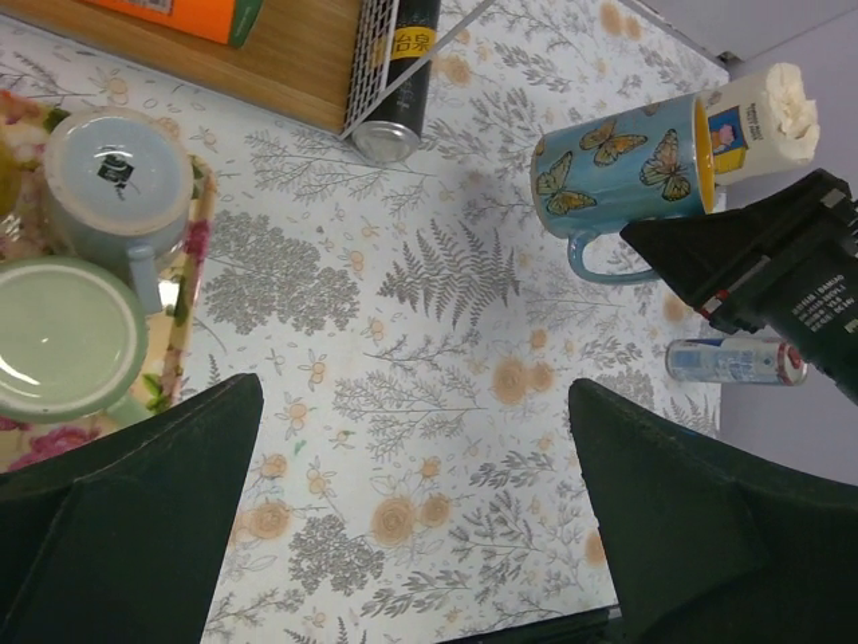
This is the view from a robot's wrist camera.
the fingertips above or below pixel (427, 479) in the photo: above
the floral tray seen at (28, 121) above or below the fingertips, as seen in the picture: above
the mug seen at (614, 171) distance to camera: 0.353 m
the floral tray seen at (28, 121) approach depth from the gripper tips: 0.218 m
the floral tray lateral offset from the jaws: left: 0.239 m
